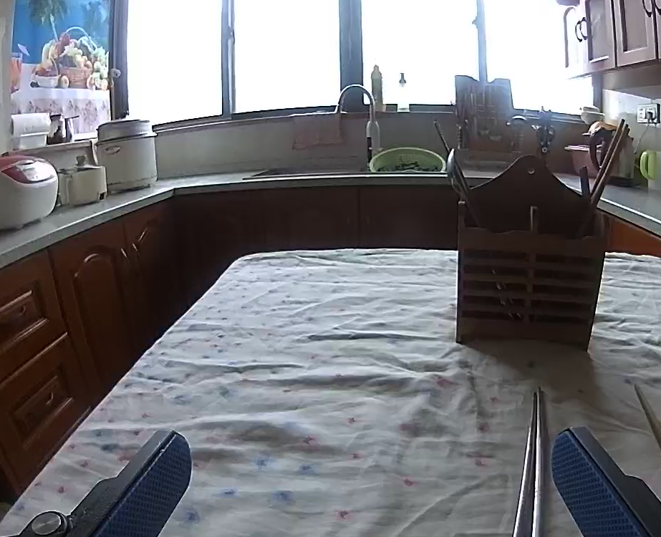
pixel [132, 167] distance from viewpoint	1.7 m
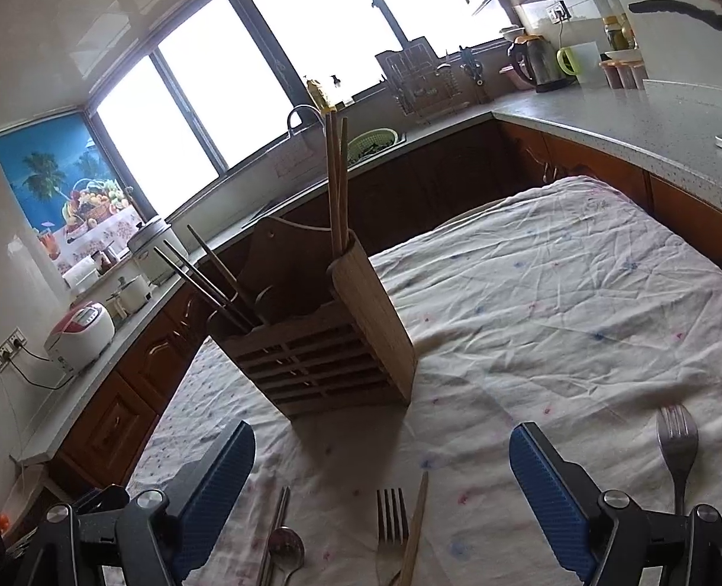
pixel [213, 358] distance from viewpoint	0.6 m
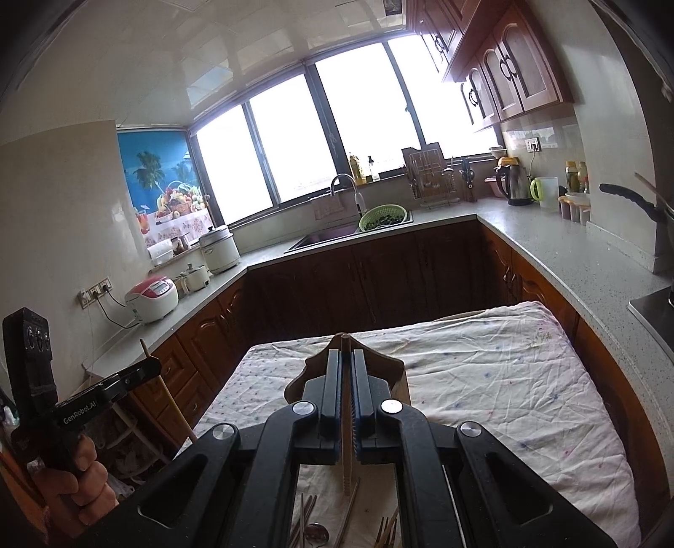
pixel [401, 371] distance from viewpoint	0.3 m
